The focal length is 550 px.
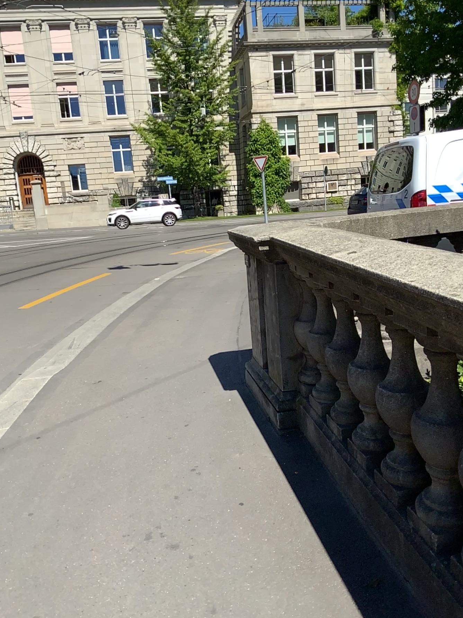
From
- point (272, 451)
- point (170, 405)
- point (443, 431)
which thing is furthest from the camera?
point (170, 405)

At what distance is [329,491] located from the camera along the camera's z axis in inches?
93.7

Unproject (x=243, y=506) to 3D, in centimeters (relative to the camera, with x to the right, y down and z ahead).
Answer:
(5, 84, 235)

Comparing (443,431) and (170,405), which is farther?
(170,405)

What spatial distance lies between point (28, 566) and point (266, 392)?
5.00ft

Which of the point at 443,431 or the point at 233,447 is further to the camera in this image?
the point at 233,447

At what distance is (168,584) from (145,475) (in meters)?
0.78

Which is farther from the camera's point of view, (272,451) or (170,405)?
(170,405)

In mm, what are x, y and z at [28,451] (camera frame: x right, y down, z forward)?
(-1111, 782, 3042)

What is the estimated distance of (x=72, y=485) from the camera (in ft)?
8.69

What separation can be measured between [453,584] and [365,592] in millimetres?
359

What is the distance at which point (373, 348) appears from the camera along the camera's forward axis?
6.91 feet

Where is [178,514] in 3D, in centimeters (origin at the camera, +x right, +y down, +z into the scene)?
(-22, 87, 234)

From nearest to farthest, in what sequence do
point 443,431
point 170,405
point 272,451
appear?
point 443,431, point 272,451, point 170,405

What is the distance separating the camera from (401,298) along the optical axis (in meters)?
1.55

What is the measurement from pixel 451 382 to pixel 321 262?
735 millimetres

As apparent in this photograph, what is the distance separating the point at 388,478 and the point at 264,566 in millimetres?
547

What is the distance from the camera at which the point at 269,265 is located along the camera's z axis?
9.48ft

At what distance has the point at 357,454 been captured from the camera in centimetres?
225

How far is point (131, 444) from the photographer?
9.85ft

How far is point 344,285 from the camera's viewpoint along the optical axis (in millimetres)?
2092

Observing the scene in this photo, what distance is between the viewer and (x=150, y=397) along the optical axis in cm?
363

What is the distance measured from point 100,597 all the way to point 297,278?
1.50m
